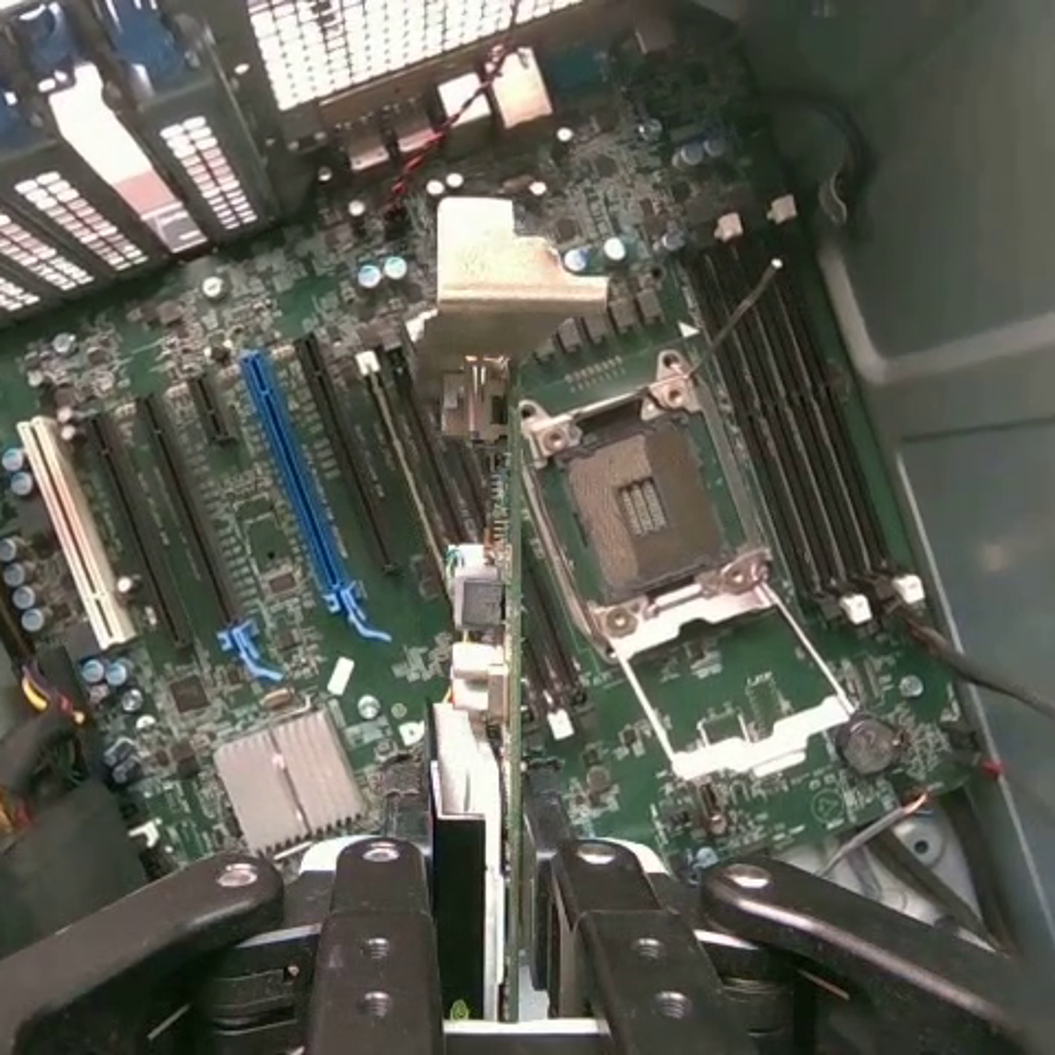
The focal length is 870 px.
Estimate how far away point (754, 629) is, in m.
0.33
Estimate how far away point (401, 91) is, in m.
0.29
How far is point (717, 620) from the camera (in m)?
0.31
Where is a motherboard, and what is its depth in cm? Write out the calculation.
Pixel: (251, 471)
Edges: (82, 685), (854, 384)
Span in the image = √((854 − 82)² + (685 − 384)²) = 829 px
True span ≈ 30.7 cm
Depth = focal length × true span ÷ span in the image = 870 × 30.7 ÷ 829 = 32.2 cm
